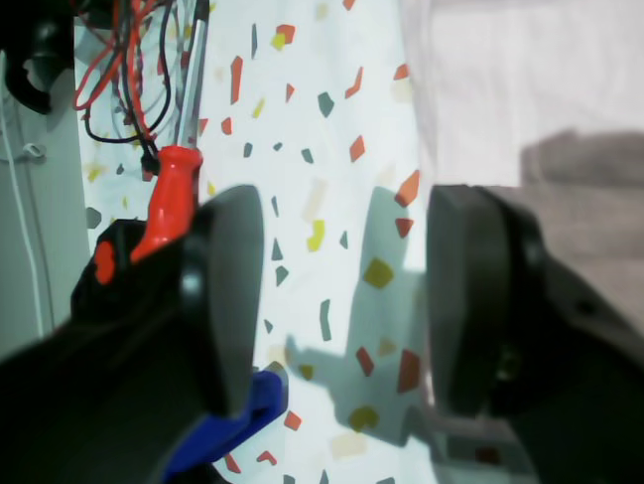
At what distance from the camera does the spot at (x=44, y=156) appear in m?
Approximately 0.427 m.
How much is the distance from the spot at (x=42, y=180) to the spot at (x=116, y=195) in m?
Approximately 0.135 m.
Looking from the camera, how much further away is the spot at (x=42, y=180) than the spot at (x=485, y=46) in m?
Approximately 0.275 m.
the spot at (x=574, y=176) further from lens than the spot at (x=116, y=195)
No.
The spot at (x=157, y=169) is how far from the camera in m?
Approximately 0.270 m.
